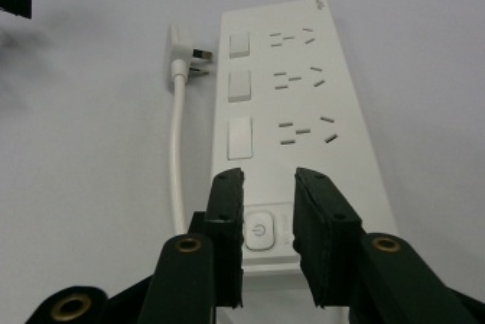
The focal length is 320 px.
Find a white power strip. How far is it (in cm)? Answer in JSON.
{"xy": [290, 125], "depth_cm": 17.9}
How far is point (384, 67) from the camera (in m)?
0.230
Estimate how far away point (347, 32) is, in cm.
25.9
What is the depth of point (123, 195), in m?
0.200
